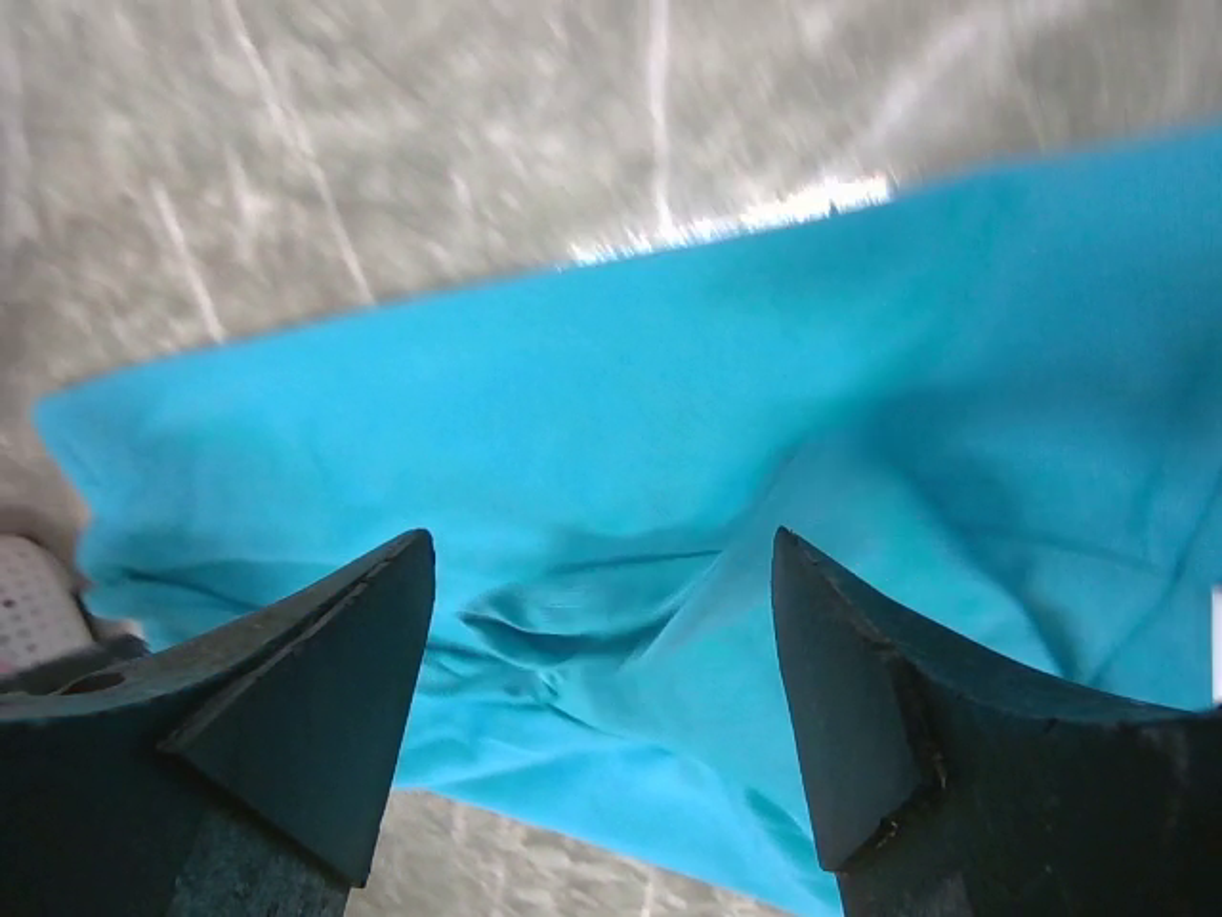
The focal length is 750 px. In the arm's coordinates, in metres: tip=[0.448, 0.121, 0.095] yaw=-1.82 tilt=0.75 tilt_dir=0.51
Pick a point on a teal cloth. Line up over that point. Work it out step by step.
Teal cloth: at (957, 383)
Where the gripper would land: (762, 438)
Gap right in the picture ~ 0.049 m
Gap up in the picture ~ 0.023 m
Picture right, in the arm's axes = (cos(yaw), sin(yaw)) = (cos(-1.82), sin(-1.82)) = (-0.247, -0.969)
Picture up, in the arm's axes = (-sin(yaw), cos(yaw)) = (0.969, -0.247)
Move = gap right * picture right + gap up * picture up = 0.049 * (-0.247, -0.969) + 0.023 * (0.969, -0.247) = (0.010, -0.053) m
Goal = tip + move = (0.448, 0.121) + (0.010, -0.053) = (0.458, 0.068) m
Length of the move = sqrt(0.010**2 + (-0.053)**2) = 0.054 m
Lined up before the move (within 0.02 m)? 0.054 >= 0.02, so no
